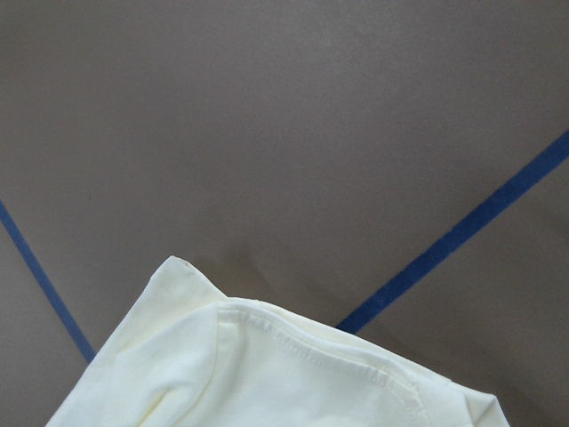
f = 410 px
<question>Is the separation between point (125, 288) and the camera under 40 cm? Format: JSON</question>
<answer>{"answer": true}</answer>
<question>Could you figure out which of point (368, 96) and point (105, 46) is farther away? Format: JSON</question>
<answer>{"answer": "point (105, 46)"}</answer>
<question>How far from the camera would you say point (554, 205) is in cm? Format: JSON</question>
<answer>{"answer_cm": 20.4}</answer>
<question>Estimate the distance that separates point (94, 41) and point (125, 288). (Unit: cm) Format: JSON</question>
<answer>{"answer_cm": 18.8}</answer>
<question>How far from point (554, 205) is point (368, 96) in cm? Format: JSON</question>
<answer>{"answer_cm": 11.2}</answer>
